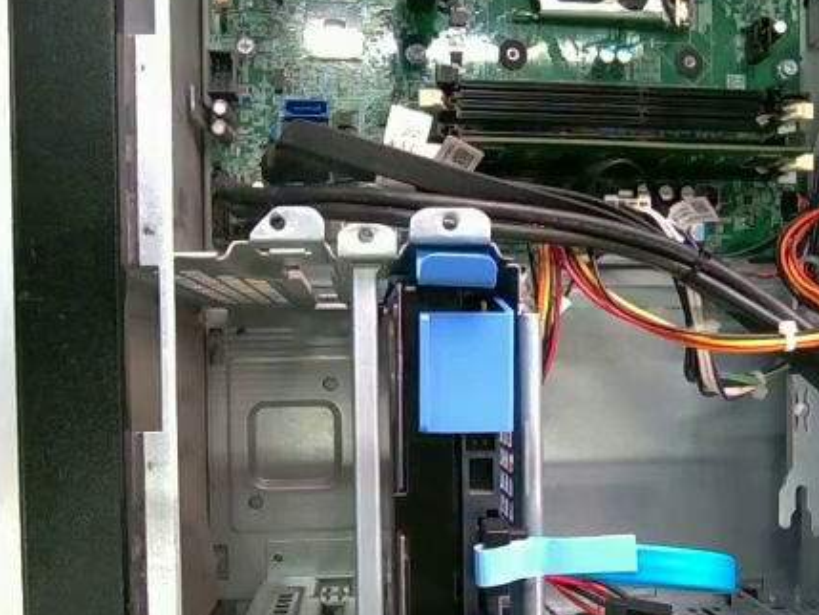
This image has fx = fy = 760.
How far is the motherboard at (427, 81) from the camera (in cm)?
31.5
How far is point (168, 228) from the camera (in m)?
0.147
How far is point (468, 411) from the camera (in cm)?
16.5
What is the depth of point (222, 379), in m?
0.307
